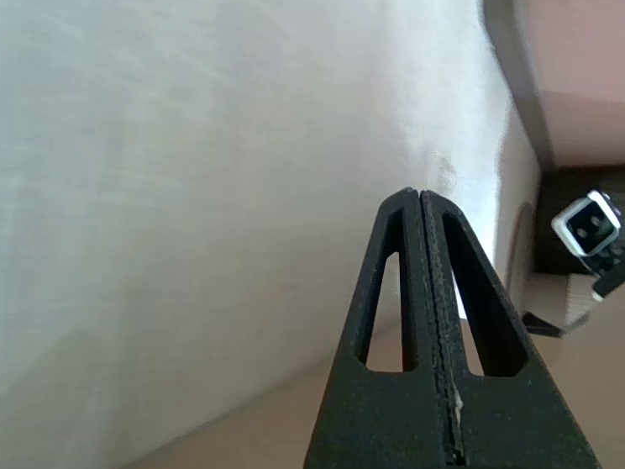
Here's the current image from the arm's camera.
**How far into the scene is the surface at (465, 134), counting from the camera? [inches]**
Its depth is about 23.4 in.

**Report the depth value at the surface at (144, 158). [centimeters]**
Its depth is about 20.2 cm.

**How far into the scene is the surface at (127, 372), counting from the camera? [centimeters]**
About 20.6 cm from the camera.

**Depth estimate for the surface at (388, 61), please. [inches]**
Somewhere near 15.0 in.

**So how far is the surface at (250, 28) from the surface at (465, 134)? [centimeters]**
Looks like 40.2 cm.

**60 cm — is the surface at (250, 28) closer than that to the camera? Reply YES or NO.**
YES

